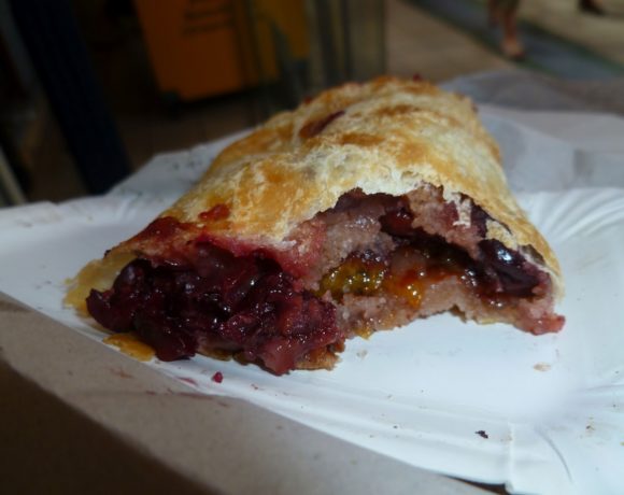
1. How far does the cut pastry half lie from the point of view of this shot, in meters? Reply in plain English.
Looks like 0.173 m.
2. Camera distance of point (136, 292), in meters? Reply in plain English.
0.168 m or so.
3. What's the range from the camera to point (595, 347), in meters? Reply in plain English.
Estimated at 0.165 m.
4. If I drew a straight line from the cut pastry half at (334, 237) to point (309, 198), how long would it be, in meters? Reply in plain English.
Best guess: 0.012 m.
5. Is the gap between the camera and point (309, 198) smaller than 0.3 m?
Yes.
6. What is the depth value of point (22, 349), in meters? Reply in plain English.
About 0.138 m from the camera.
